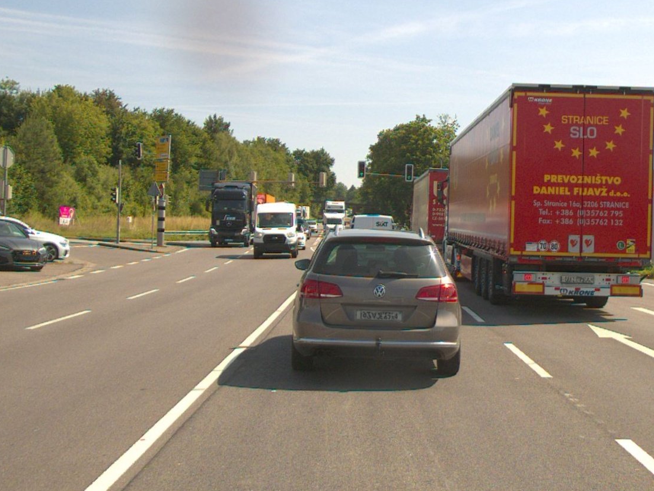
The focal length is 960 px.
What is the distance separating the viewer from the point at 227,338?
13145 mm

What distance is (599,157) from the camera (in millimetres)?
16503

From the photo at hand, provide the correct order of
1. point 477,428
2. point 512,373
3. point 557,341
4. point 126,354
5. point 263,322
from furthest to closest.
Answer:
1. point 263,322
2. point 557,341
3. point 126,354
4. point 512,373
5. point 477,428

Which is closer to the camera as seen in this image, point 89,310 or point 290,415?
point 290,415

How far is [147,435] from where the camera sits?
7.08 m

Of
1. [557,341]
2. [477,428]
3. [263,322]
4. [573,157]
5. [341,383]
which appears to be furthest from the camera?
[573,157]

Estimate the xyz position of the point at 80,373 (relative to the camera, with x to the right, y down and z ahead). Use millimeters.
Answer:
(-2555, 1260, 10196)

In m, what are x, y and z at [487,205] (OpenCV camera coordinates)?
(3.45, -0.81, 20.35)

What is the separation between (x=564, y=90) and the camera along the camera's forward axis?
1657cm

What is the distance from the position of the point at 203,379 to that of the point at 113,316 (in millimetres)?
7728

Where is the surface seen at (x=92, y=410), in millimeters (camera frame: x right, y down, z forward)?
(-1907, 1277, 7999)

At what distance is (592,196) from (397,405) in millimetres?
9236

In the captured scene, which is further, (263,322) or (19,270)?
(19,270)

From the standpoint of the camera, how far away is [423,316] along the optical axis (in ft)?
29.7

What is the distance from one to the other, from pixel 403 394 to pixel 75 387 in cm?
316

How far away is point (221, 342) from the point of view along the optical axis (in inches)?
495

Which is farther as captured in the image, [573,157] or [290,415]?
[573,157]

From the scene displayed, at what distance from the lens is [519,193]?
54.9ft

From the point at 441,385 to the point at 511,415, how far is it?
1.53 m

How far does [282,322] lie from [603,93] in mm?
6764

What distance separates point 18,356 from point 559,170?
952cm

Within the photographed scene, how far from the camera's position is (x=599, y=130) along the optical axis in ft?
54.1

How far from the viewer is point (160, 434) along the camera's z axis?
22.8 ft
